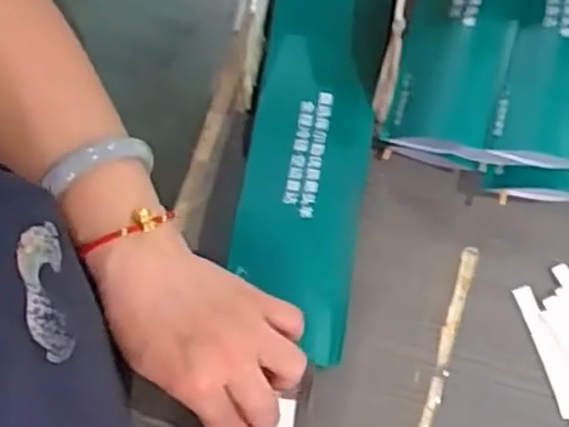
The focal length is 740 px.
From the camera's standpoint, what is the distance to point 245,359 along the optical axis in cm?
40.0

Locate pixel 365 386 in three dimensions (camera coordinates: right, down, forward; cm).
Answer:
(5.4, 11.5, 48.3)

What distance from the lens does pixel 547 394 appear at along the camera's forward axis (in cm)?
46.9

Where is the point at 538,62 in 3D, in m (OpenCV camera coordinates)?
(0.175, -0.104, 0.500)

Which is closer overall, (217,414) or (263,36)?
(217,414)

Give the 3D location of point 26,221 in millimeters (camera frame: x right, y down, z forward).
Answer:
(-110, 4, 338)

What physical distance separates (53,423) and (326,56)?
308 mm

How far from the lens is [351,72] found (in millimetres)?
529

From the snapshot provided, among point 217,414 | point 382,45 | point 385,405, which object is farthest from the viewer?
point 382,45

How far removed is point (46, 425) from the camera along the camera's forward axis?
347 millimetres

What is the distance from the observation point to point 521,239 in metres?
0.51

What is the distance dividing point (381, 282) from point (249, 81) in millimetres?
165

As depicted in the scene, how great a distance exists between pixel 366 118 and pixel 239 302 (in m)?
0.18

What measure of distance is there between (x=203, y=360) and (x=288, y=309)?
0.06 m

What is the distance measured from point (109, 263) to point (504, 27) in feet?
1.02

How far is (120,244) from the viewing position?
15.82 inches

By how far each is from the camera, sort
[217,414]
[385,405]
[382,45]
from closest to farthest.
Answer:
[217,414]
[385,405]
[382,45]

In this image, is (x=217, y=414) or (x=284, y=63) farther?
(x=284, y=63)

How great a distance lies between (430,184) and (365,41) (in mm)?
112

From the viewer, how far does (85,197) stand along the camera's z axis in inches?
16.25

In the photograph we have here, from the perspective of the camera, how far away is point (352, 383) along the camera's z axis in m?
0.48

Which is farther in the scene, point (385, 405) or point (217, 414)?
point (385, 405)

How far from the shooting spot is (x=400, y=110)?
0.52 m
